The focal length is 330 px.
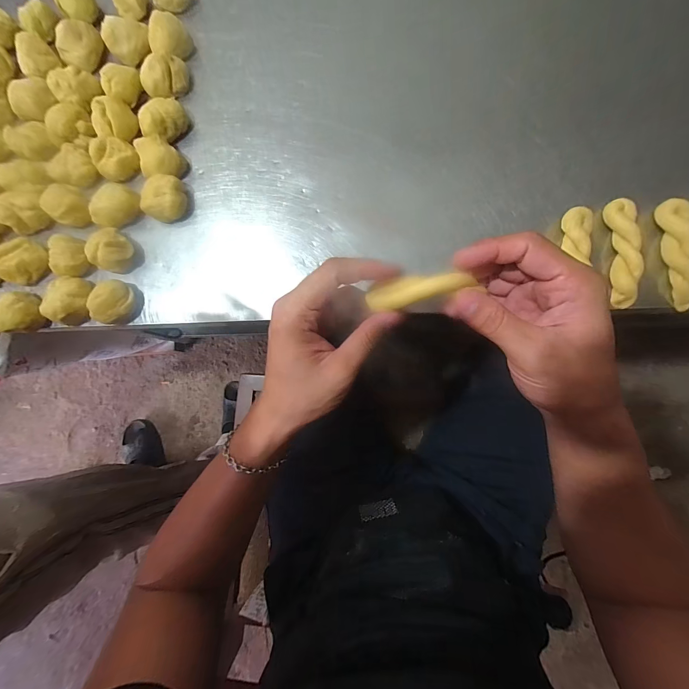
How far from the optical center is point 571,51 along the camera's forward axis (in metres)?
0.348

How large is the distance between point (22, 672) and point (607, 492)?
1706 millimetres

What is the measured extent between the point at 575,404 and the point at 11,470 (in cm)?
159.0

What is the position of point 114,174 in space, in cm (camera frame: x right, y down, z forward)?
(-24.4, -18.1, 34.6)

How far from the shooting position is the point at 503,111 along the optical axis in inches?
13.24

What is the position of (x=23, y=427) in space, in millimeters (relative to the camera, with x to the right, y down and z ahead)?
(-1106, 287, 1124)

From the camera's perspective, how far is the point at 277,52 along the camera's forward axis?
1.192 ft

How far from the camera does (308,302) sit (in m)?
0.225

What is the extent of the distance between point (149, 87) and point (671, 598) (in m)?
0.659

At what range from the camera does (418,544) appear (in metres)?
0.394

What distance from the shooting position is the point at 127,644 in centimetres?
24.6

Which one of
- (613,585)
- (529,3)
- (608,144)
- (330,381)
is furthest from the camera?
(529,3)

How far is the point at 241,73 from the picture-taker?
0.367 meters

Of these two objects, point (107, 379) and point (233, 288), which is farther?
point (107, 379)

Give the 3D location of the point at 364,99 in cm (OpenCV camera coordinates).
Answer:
(2.2, -26.2, 34.8)

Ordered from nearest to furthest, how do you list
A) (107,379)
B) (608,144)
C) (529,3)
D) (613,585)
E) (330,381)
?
1. (330,381)
2. (613,585)
3. (608,144)
4. (529,3)
5. (107,379)

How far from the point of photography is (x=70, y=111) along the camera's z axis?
1.139 feet

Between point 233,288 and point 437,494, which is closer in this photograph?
point 233,288

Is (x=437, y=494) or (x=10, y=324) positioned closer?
(x=10, y=324)

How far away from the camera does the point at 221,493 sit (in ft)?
1.008

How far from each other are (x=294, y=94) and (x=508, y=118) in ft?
0.745

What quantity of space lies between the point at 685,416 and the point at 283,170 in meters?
1.360

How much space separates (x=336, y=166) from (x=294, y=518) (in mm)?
466
